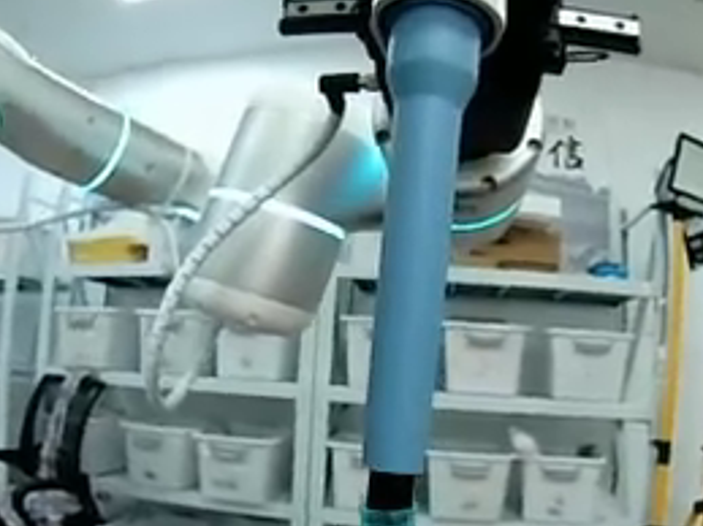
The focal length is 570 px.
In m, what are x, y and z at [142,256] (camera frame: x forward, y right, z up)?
(2.171, -0.822, 0.054)

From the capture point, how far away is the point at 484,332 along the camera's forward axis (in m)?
1.81

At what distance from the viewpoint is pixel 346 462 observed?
1792 millimetres

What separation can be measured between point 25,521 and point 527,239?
1.98m

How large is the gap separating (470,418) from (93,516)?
56.53 inches

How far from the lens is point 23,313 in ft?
7.58

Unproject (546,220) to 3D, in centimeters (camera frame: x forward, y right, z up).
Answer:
(201.7, 70.5, 17.3)

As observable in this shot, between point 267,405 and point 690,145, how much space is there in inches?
73.53

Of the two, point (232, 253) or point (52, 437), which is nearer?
point (232, 253)

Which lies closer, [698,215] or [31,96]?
[31,96]

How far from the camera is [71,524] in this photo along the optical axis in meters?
1.55

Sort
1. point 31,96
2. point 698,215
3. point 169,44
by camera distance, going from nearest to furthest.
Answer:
point 31,96, point 698,215, point 169,44

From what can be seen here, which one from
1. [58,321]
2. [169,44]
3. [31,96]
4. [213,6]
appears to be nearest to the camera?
[31,96]

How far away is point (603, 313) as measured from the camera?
2200mm

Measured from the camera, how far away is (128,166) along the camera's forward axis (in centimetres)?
63.2

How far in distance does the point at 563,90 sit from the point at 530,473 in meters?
1.77

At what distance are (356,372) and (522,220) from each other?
82.7 centimetres

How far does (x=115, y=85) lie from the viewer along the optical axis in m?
2.97

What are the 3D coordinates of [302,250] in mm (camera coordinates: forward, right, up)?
(398, -34, 9)

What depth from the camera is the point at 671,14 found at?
6.865 feet

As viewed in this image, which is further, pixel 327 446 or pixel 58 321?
pixel 58 321

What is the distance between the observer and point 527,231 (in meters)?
2.12

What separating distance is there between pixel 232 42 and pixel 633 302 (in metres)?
2.27
